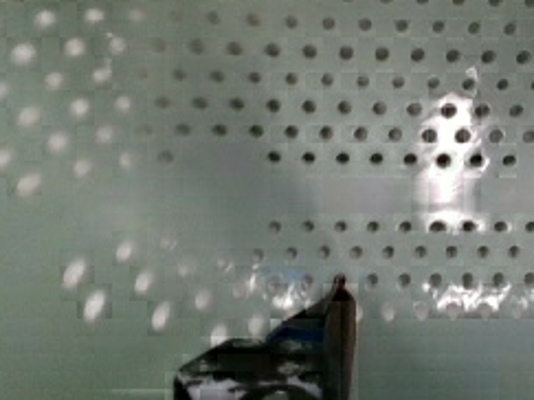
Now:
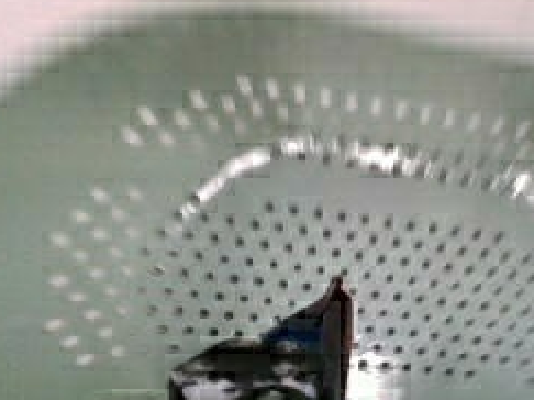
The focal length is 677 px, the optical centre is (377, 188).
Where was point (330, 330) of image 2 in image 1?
on the gripper
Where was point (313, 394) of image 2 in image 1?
on the gripper
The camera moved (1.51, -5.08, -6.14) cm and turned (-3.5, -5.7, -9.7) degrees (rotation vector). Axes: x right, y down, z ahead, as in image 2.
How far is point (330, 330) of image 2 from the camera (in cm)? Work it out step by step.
In image 1: it moves with the camera, so can't triangulate
Depth by eye ≈ 13.4 cm
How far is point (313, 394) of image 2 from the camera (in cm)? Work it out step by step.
In image 1: it moves with the camera, so can't triangulate
Depth by eye ≈ 10.9 cm
